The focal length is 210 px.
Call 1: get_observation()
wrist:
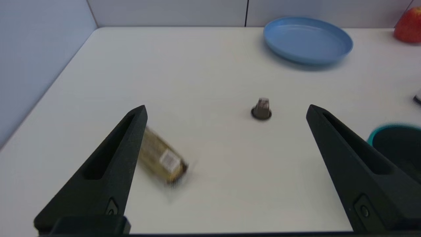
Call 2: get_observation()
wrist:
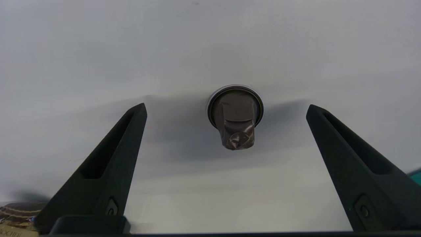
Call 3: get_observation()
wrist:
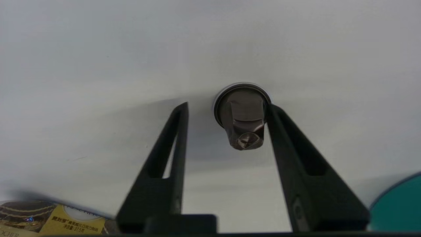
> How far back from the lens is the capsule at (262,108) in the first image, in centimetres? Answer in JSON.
{"answer_cm": 34.3}
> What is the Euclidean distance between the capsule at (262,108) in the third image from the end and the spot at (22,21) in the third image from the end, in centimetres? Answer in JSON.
{"answer_cm": 42.3}
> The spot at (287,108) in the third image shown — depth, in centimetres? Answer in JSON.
{"answer_cm": 13.2}
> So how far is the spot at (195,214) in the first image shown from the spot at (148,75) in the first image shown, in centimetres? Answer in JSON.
{"answer_cm": 29.4}
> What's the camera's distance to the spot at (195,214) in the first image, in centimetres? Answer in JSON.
{"answer_cm": 25.4}
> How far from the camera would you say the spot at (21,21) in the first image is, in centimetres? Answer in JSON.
{"answer_cm": 35.0}
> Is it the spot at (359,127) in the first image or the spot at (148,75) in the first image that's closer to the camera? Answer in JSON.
{"answer": "spot at (359,127) in the first image"}
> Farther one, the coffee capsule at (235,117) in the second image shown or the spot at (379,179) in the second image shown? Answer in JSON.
{"answer": "coffee capsule at (235,117) in the second image shown"}
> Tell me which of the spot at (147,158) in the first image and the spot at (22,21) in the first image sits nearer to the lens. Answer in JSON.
{"answer": "spot at (147,158) in the first image"}
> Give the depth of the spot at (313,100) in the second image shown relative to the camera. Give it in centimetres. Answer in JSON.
{"answer_cm": 13.3}
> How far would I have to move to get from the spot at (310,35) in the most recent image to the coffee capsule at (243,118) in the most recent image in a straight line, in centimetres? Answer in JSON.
{"answer_cm": 5.5}
